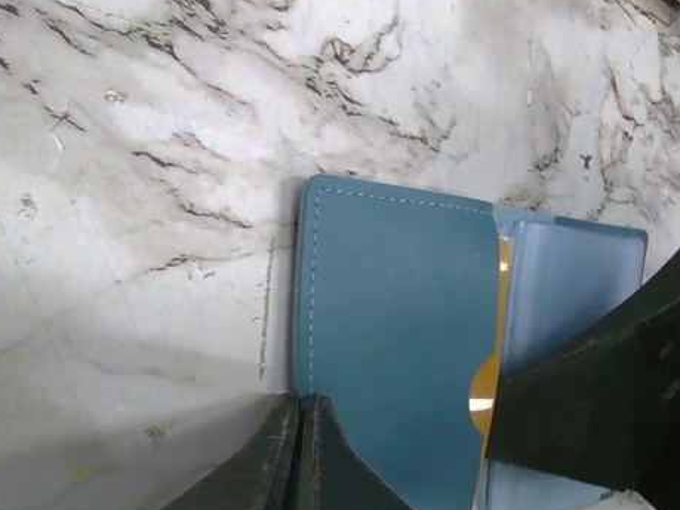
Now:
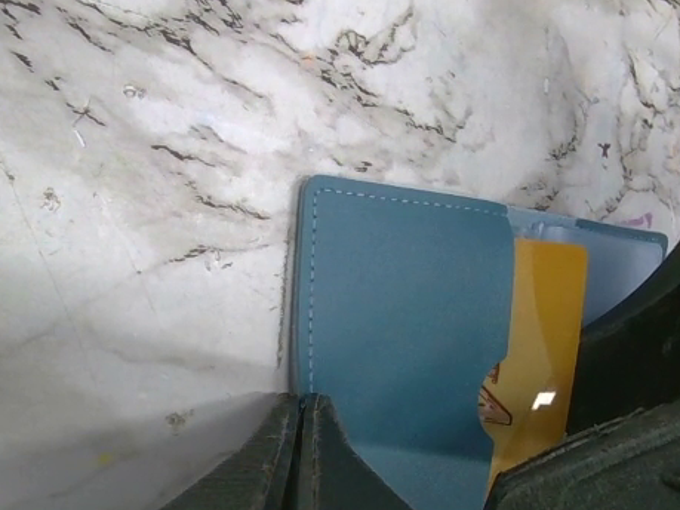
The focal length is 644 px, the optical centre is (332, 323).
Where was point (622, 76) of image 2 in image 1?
[604, 89]
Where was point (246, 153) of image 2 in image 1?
[230, 161]
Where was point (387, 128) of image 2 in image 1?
[372, 137]
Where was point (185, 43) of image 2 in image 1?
[169, 48]
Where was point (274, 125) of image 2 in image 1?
[258, 132]
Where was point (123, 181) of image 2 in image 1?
[103, 188]
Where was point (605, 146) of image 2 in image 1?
[586, 157]
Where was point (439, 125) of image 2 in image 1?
[423, 134]
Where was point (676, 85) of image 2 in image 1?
[655, 98]
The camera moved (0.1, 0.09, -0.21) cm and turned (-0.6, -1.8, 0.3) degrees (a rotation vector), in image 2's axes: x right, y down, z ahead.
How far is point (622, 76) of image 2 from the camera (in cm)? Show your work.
Same point in image 1: (604, 89)
Lens distortion: small
With the camera's turn undone = (604, 89) rotated by (0.6, 1.8, -0.3) degrees = (628, 77)
Disparity in x = 628 − 622 = 6 px, too small to triangulate
Depth ≈ 22.5 cm
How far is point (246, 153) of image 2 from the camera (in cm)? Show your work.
Same point in image 1: (230, 161)
Lens distortion: small
With the camera's turn undone = (230, 161) rotated by (0.6, 1.8, -0.3) degrees = (250, 155)
Disparity in x = 250 − 246 = 4 px, too small to triangulate
Depth ≈ 14.0 cm
